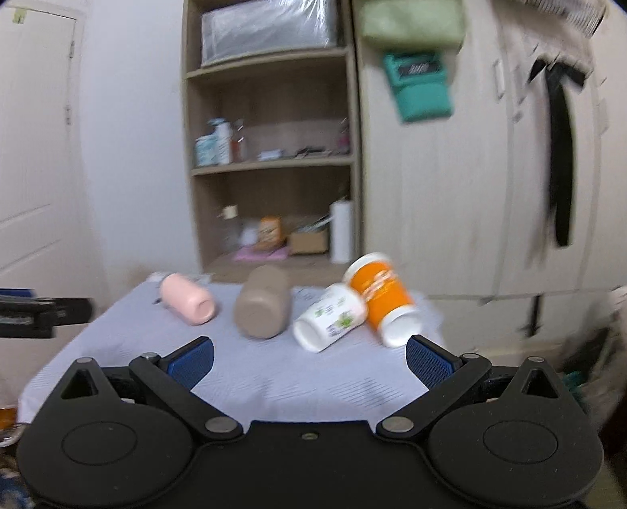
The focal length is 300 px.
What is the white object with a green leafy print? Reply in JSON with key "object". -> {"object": "cup"}
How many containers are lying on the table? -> Four
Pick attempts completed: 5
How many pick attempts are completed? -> 5 pick attempts have been completed.
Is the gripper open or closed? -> Open
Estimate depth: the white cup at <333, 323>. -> 36.5 cm
